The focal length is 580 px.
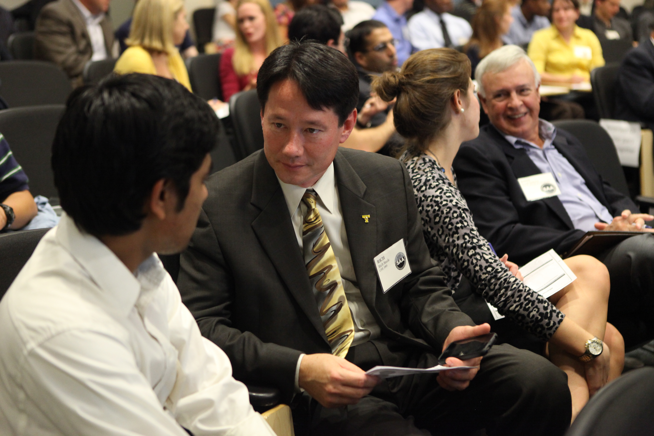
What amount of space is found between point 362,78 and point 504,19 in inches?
130

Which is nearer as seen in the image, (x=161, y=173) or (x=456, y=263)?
(x=161, y=173)

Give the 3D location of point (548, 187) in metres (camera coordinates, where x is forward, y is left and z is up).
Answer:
(2.31, -0.88, 0.12)

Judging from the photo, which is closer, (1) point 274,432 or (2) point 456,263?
(1) point 274,432

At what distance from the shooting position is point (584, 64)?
5195mm

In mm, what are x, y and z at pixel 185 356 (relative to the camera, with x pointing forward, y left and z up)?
(1071, 263, -256)

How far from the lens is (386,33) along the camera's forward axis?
3.19 m

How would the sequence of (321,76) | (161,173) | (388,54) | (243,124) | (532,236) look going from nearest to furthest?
(161,173) < (321,76) < (532,236) < (243,124) < (388,54)

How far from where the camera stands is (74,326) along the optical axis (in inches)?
30.4

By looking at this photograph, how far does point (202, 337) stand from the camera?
115cm

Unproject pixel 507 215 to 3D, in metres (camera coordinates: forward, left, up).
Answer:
(2.18, -0.68, 0.01)

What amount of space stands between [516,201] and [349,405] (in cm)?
120

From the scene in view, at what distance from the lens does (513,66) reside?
2.40 metres

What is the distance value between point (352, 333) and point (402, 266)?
0.76ft

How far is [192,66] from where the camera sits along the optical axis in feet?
13.7

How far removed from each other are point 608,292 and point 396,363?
869 mm

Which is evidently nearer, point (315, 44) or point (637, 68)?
point (315, 44)

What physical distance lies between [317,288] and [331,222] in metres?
0.18

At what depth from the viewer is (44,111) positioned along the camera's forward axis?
2.40 metres

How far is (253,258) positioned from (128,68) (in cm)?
277

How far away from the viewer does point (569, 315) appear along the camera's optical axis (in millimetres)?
1810

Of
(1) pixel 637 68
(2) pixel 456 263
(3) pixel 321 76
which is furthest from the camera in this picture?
(1) pixel 637 68

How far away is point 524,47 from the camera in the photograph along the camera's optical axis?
5.86 metres
